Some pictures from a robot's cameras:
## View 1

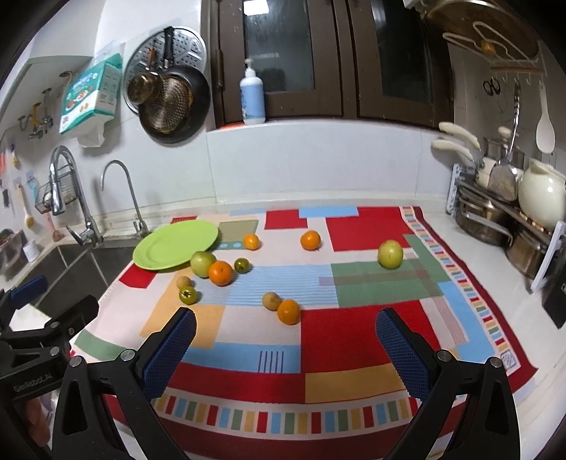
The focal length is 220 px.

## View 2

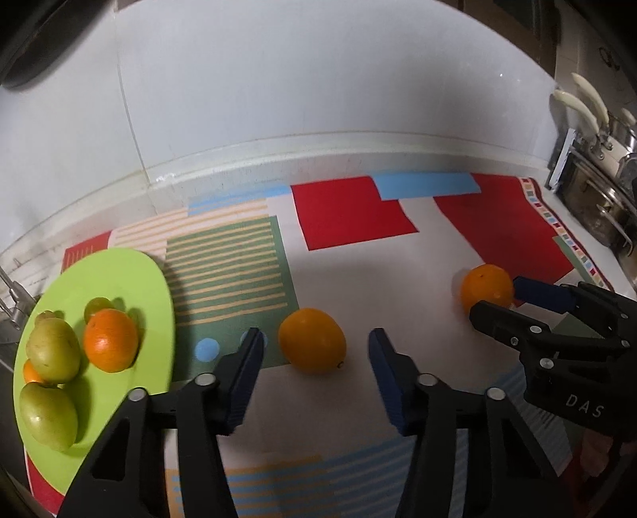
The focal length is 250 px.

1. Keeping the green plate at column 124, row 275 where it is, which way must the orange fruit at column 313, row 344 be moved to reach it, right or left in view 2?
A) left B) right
A) left
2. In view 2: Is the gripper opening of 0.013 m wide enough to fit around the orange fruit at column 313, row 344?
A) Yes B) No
B) No
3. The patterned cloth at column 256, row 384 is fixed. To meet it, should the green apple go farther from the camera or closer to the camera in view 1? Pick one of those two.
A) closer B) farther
A) closer
